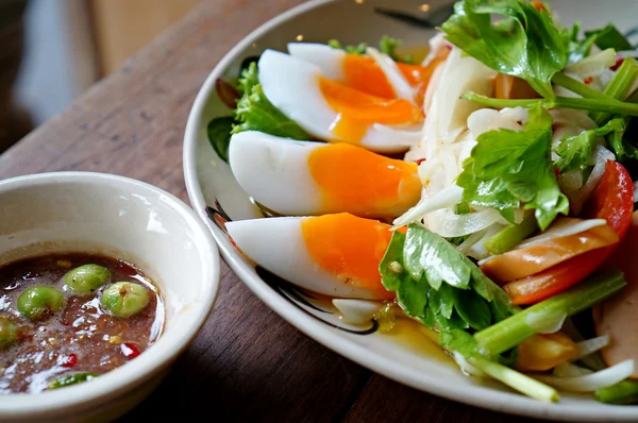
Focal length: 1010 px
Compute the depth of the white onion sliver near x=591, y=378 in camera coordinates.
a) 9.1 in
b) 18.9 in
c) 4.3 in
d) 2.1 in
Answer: a
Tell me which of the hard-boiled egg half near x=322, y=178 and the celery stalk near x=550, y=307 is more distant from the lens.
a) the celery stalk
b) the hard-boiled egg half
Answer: b
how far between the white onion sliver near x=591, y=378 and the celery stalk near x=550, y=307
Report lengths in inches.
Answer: 0.7 in
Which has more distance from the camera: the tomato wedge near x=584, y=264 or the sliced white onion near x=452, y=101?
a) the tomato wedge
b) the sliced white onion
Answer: b
